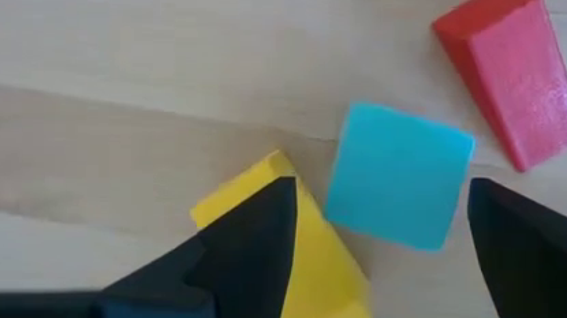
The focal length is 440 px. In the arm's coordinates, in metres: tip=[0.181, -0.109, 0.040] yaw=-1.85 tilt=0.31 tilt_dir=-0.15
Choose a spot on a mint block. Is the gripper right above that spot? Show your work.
Mint block: at (399, 176)
Spot straight below the gripper: (387, 185)
Error right in the image ≈ 0.003 m
Error up in the image ≈ 0.003 m
Image right, in the arm's axes = (cos(yaw), sin(yaw)) = (cos(-1.85), sin(-1.85)) = (-0.276, -0.961)
Image up, in the arm's axes = (-sin(yaw), cos(yaw)) = (0.961, -0.276)
Move = error right * image right + error up * image up = 0.003 * (-0.276, -0.961) + 0.003 * (0.961, -0.276) = (0.002, -0.004) m
Target = tip + move = (0.181, -0.109) + (0.002, -0.004) = (0.183, -0.113) m
Length of the move = sqrt(0.002^2 + (-0.004)^2) = 0.004 m
Lined up (within 0.02 m)? 0.004 < 0.02, so yes
